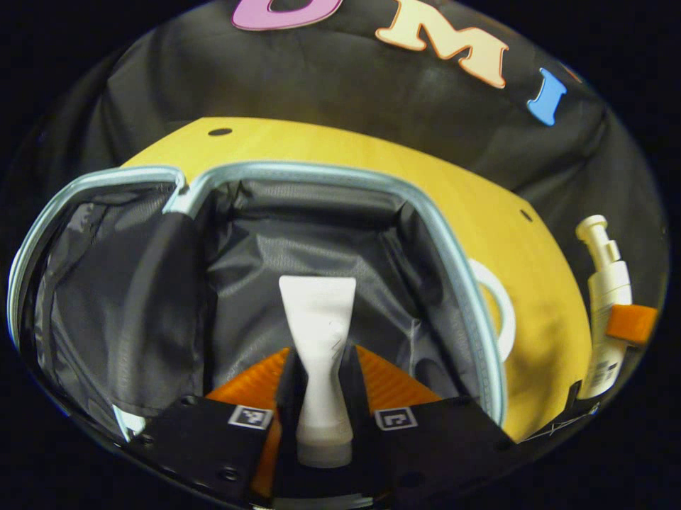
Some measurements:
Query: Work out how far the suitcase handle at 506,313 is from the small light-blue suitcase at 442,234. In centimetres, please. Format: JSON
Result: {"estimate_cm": 11.2}
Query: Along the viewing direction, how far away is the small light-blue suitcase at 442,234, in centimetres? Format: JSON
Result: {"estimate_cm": 18.0}
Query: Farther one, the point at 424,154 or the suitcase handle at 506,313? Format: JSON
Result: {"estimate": "point at 424,154"}
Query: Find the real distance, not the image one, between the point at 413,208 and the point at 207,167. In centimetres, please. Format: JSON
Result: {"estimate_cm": 28.4}
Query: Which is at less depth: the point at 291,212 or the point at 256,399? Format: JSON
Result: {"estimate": "point at 256,399"}
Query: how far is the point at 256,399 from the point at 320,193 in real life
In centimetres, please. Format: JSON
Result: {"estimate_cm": 17.9}
